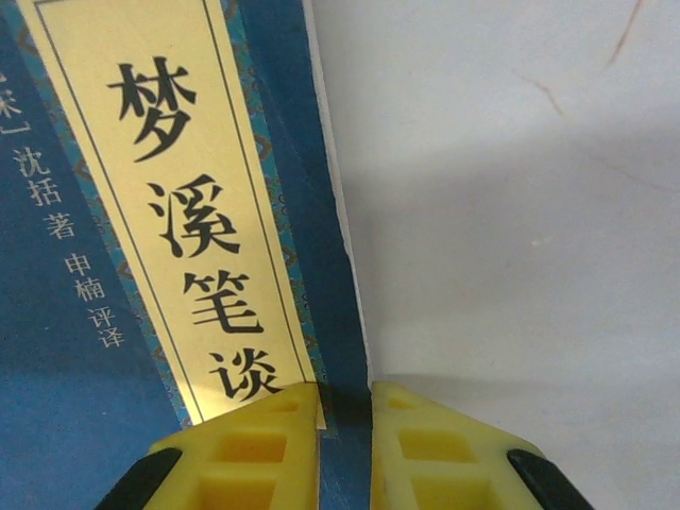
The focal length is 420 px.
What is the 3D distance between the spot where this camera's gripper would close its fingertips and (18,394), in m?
0.074

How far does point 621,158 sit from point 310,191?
0.051 m

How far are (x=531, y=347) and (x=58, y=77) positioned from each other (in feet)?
0.316

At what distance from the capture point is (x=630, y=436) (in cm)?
9.1

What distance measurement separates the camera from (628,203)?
0.227 feet

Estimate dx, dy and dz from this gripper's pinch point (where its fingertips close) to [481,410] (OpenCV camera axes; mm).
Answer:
(31, 1, 0)

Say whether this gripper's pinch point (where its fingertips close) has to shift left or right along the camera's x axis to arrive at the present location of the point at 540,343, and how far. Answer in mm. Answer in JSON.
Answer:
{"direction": "right", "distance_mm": 40}

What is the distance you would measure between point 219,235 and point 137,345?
33mm

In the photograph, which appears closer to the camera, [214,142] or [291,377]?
[214,142]

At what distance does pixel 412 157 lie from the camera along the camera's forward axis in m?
0.071

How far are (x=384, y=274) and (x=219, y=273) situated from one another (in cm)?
3.1

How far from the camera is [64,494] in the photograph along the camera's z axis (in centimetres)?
10.7

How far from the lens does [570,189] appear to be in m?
0.070

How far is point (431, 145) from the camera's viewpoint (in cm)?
6.9

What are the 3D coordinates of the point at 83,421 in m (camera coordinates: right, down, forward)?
(-0.060, 0.040, 0.097)

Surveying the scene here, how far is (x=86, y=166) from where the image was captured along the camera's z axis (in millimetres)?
69

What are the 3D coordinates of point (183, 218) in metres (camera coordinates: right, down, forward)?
(-0.026, -0.006, 0.072)

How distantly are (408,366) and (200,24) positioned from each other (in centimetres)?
7.4

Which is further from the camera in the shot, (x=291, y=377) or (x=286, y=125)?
(x=291, y=377)

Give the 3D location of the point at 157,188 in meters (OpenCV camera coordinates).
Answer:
(-0.030, -0.011, 0.069)

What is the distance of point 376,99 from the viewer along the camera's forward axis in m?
0.067

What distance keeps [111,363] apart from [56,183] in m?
0.040

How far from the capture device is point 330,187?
0.233 ft

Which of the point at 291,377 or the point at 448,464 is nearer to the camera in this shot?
the point at 448,464
